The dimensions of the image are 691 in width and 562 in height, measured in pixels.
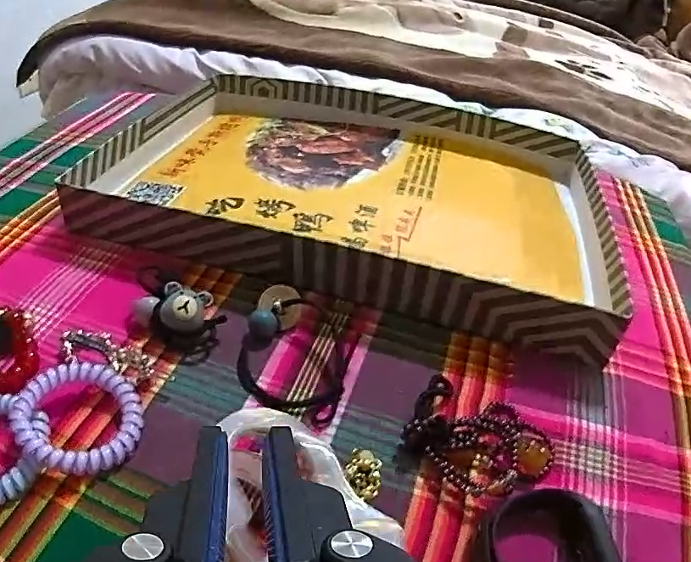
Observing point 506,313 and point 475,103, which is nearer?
point 506,313

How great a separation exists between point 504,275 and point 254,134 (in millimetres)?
235

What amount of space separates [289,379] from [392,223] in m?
0.136

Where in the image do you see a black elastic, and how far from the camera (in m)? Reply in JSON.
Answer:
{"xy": [295, 380], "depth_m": 0.223}

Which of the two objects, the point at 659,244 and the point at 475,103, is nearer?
the point at 659,244

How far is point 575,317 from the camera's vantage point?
0.758 ft

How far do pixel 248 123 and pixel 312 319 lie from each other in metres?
0.245

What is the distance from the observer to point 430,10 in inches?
42.55

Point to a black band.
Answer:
(558, 550)

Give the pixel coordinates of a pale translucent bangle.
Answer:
[312, 465]

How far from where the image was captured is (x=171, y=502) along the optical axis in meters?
0.090

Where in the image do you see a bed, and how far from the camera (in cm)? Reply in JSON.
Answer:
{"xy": [498, 32], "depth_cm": 115.0}

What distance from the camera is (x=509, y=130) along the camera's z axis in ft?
1.350

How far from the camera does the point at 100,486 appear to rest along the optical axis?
16.8 cm

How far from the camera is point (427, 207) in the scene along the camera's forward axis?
0.341m

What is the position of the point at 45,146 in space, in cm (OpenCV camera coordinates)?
(-25.7, -12.4, 39.3)

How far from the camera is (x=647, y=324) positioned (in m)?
0.279

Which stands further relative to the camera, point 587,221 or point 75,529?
point 587,221

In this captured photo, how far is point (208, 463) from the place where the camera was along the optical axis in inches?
3.96

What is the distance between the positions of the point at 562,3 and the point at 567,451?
7.896 ft

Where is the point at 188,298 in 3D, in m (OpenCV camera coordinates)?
(-0.070, 0.008, 0.226)
